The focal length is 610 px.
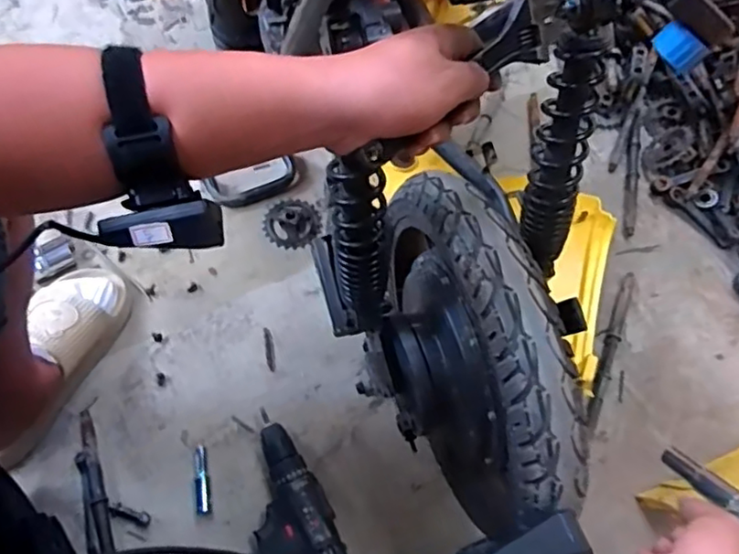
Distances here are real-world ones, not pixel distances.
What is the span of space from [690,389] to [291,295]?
585mm

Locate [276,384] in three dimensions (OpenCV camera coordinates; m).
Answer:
(-0.127, 0.147, 0.838)

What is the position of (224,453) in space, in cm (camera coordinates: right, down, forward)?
(-18.7, 22.8, 79.3)

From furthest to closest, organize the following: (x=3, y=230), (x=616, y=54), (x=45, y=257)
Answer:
(x=616, y=54) → (x=45, y=257) → (x=3, y=230)

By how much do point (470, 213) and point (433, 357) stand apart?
0.511ft

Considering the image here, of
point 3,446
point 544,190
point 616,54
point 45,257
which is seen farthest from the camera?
point 616,54

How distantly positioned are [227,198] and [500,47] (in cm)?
61.5

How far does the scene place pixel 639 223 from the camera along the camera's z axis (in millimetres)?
1005

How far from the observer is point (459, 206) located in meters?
0.528

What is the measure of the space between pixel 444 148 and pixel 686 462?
41.2 centimetres

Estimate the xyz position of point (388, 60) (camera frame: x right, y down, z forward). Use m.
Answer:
(0.011, -0.129, 0.366)

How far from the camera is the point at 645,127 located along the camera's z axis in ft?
3.592

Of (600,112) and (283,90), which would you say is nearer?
(283,90)

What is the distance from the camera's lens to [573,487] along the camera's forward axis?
1.577 ft

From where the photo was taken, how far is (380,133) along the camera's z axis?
0.376 meters

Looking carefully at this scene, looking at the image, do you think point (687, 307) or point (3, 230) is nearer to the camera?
point (3, 230)

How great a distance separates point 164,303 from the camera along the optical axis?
87.1 centimetres

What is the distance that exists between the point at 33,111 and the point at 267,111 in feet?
0.405

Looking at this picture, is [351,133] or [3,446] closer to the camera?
[351,133]

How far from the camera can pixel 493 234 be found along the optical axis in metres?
0.498

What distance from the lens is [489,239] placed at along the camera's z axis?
495 millimetres

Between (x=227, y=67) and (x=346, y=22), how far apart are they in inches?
4.61

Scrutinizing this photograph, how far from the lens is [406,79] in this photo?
1.198 ft
